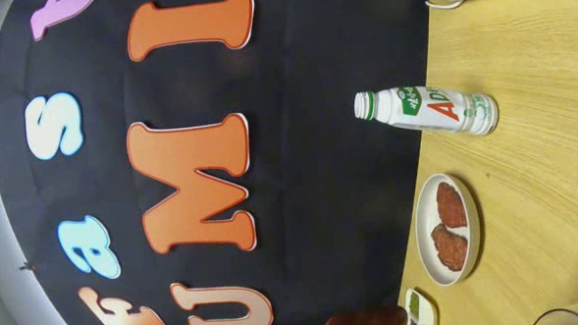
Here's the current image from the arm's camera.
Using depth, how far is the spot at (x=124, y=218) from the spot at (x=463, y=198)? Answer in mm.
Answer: 773
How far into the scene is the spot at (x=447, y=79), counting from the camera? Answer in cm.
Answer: 49
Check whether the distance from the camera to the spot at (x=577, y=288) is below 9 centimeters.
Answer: no
